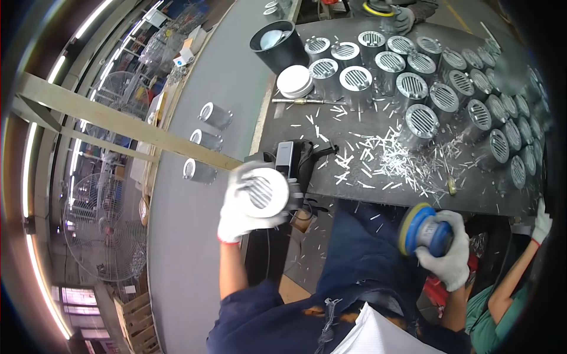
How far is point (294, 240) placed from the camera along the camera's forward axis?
4.206 feet

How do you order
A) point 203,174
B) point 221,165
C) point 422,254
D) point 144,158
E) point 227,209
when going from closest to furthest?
point 422,254 → point 227,209 → point 221,165 → point 203,174 → point 144,158

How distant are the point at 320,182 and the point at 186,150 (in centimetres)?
37.2

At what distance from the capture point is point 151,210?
101.4 centimetres

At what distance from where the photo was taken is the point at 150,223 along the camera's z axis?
3.252 feet

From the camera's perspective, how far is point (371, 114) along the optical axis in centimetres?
47.7

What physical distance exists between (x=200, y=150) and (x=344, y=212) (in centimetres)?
50.6

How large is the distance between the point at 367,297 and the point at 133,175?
71.18 inches

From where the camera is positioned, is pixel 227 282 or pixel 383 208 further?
pixel 383 208

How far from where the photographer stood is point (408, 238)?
253 millimetres

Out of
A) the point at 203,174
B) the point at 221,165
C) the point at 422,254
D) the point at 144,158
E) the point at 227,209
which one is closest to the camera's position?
the point at 422,254

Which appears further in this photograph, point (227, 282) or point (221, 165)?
point (221, 165)

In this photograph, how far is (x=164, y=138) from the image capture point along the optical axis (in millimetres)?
335

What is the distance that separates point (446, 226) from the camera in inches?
7.87

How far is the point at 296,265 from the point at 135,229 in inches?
76.77

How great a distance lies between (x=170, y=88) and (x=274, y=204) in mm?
1488

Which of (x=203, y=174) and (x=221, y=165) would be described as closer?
(x=221, y=165)

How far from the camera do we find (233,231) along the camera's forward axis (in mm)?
346

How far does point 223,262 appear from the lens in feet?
1.201

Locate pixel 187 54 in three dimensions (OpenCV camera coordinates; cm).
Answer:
(-82.9, -105.5, 120.4)

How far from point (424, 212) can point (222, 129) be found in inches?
30.71

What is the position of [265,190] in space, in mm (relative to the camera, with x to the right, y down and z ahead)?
(-26, 31, 319)

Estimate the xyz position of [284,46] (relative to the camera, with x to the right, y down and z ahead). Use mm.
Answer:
(13, -461, 543)
